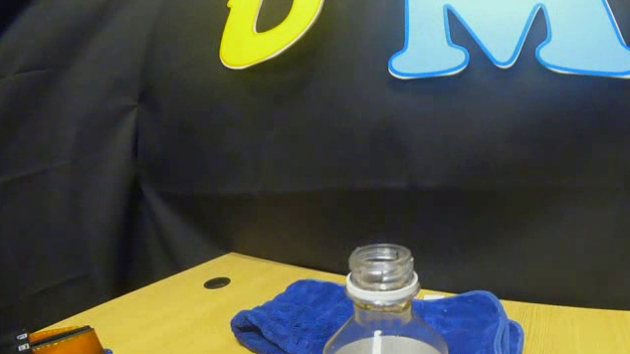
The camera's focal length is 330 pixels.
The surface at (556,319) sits 264 mm from the camera.
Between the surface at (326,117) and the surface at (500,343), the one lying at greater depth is the surface at (326,117).
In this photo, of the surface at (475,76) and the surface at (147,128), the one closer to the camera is the surface at (475,76).
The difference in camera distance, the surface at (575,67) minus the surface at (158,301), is -219 mm.
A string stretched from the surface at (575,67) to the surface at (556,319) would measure 366 mm.
